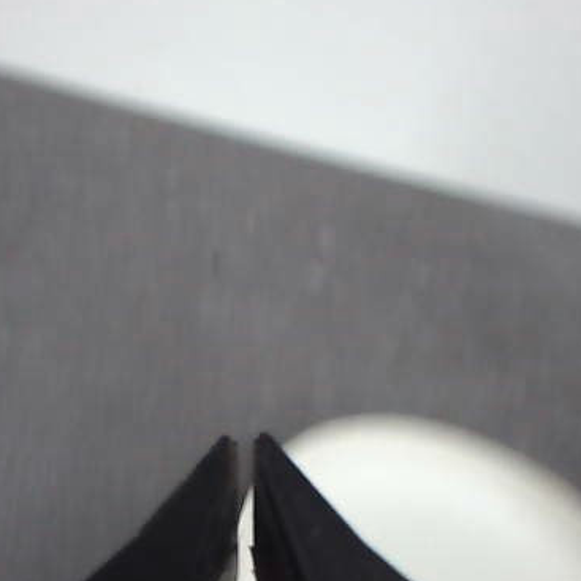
Input: Looking at this frame, should the TCP go left to align with the white plate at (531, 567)? (yes/no)
Output: No.
Input: Do the fingers need to come up or go down in the wrist cam's view to aim at the white plate?
Output: Down.
